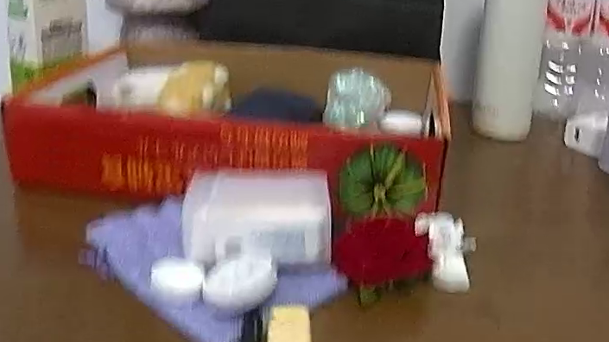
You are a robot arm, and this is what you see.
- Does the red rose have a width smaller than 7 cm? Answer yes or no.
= Yes
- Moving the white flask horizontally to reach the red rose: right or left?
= left
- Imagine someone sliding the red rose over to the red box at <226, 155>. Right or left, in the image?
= left
